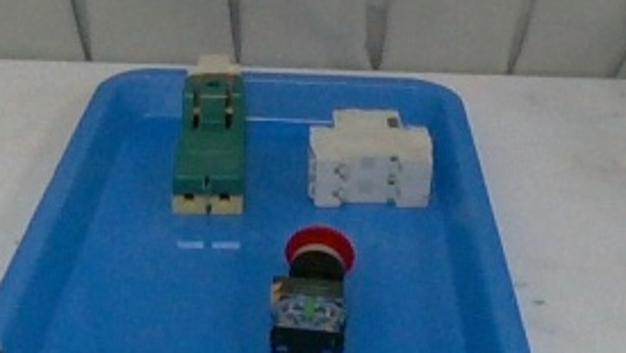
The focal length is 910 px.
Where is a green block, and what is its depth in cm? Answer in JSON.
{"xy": [208, 160], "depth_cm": 57.2}
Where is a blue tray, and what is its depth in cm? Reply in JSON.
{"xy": [117, 319], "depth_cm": 48.6}
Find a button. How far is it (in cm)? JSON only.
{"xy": [315, 301], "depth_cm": 45.4}
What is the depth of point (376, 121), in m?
0.603
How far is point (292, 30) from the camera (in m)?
0.709
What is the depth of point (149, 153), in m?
0.626
